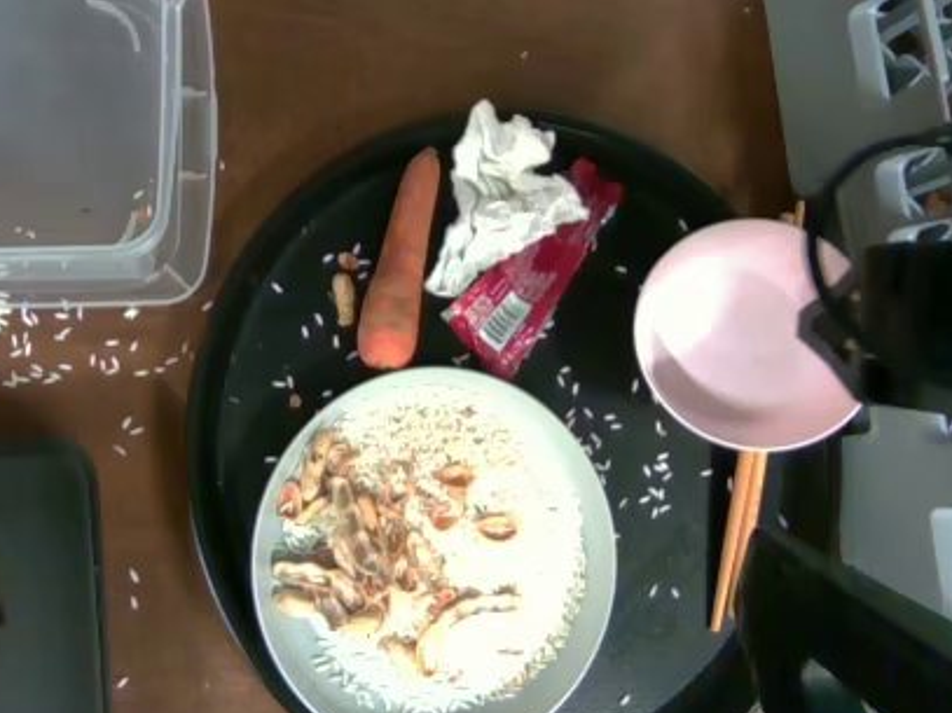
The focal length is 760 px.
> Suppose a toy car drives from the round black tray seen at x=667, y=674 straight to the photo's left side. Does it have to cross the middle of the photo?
Yes
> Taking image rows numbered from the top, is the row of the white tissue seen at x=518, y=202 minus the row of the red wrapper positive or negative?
Negative
